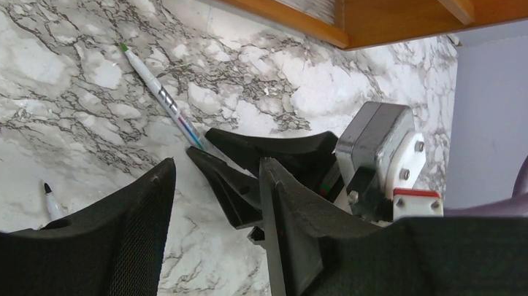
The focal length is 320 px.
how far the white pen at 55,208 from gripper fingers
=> 0.138 meters
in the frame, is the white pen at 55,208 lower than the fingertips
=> yes
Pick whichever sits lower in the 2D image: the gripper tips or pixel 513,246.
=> pixel 513,246
